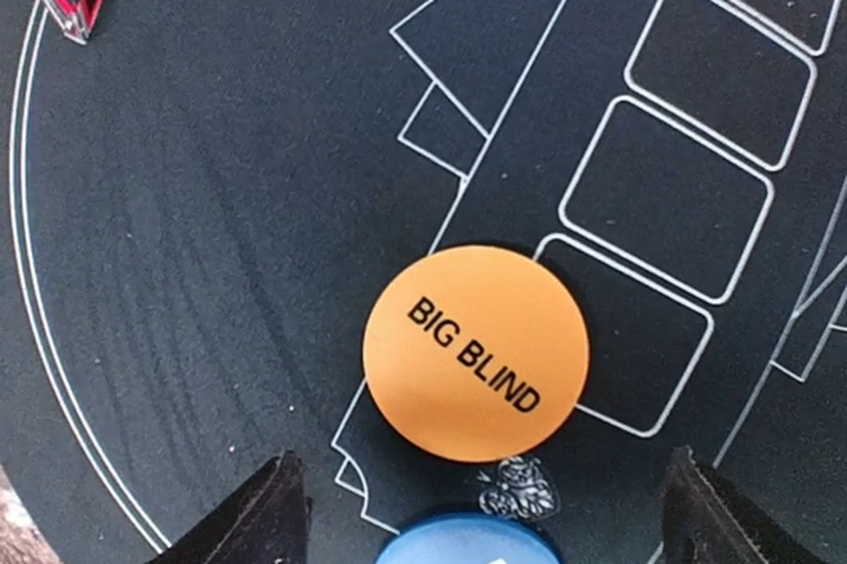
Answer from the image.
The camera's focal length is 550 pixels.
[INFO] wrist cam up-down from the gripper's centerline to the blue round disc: 4 cm down
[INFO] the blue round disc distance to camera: 11 cm
